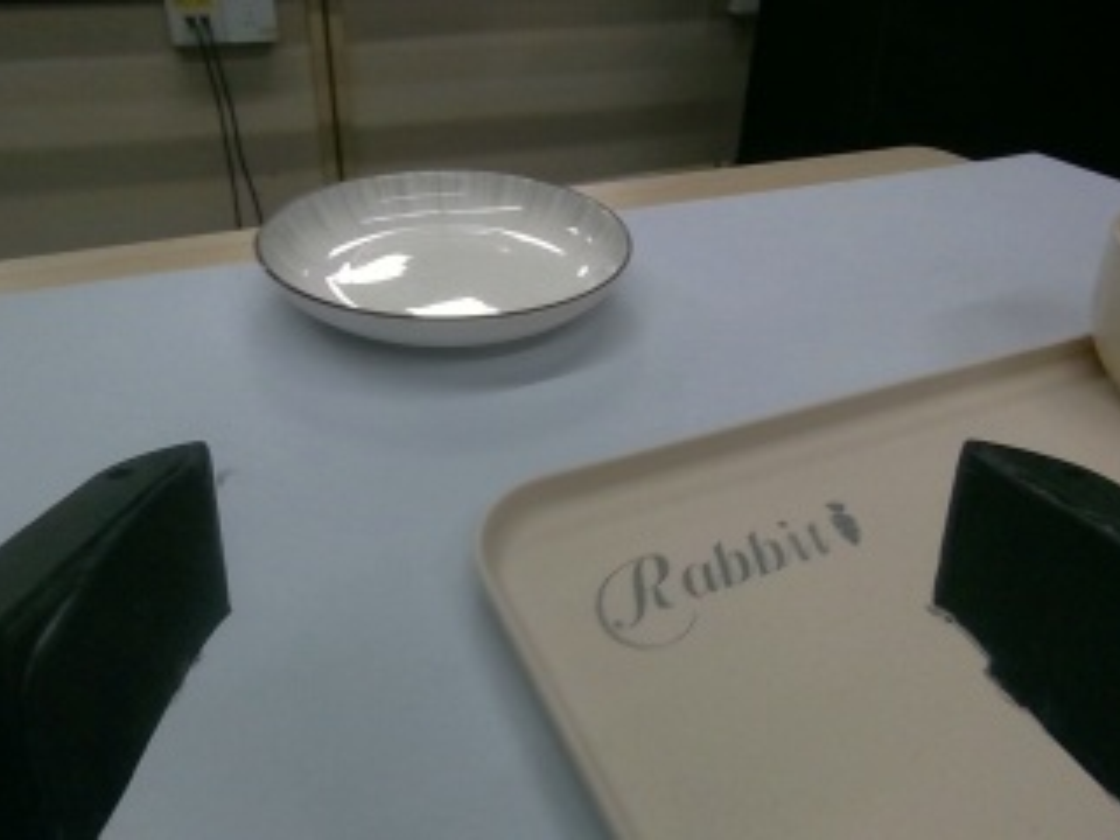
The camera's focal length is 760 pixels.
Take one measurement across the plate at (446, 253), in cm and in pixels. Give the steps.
Real span ≈ 17.3 cm
Edge pixels: (260, 259), (628, 259)
Apparent span = 628 − 260 = 368 px
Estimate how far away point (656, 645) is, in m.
0.214
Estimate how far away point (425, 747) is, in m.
0.192
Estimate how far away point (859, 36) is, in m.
1.151
